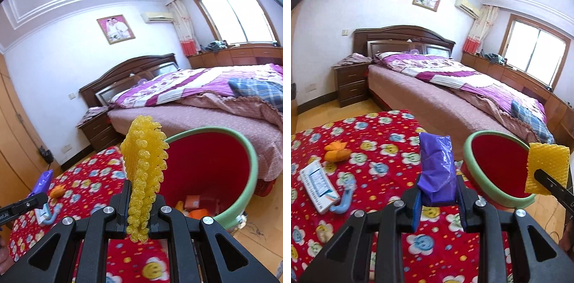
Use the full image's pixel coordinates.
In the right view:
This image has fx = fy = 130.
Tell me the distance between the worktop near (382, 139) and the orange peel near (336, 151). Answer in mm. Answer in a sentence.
The orange peel near (336, 151) lies at a distance from the worktop near (382, 139) of about 116 millimetres.
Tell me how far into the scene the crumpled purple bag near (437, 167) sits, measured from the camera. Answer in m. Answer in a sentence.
The estimated depth of the crumpled purple bag near (437, 167) from the camera is 0.109 metres.
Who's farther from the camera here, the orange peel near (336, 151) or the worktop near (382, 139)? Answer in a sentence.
Of the orange peel near (336, 151) and the worktop near (382, 139), the camera is farther from the worktop.
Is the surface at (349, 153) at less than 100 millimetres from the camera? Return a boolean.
false
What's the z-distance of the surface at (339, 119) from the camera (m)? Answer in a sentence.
Seen from the camera, the surface at (339, 119) lies at a depth of 1.192 metres.
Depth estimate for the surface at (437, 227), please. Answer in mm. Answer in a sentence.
The surface at (437, 227) has a depth from the camera of 178 millimetres.
